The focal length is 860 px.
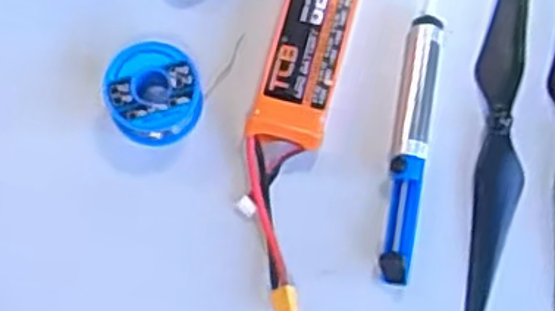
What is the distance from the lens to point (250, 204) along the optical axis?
505 mm

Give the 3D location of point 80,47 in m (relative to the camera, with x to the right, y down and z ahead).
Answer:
(-0.122, -0.066, 0.540)

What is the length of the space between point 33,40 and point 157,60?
0.303 feet

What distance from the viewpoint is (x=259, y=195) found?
50.5cm

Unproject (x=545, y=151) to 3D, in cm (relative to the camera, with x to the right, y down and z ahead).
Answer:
(16.1, -0.2, 51.4)

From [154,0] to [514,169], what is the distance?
0.802 ft

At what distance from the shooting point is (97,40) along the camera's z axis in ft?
1.781

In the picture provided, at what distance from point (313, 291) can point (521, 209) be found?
13.3 centimetres

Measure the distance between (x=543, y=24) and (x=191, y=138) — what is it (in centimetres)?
22.9

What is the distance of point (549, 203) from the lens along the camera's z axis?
507 mm

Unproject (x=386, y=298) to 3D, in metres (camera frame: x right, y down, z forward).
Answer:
(0.063, 0.082, 0.493)

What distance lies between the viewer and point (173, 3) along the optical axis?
0.546m

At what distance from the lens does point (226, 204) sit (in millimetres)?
505

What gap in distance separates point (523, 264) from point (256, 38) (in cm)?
21.0

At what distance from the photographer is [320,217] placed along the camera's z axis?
0.507 metres

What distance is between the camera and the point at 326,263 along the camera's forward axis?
0.500 m

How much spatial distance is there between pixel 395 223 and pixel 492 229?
0.058 meters

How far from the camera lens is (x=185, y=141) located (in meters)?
0.517
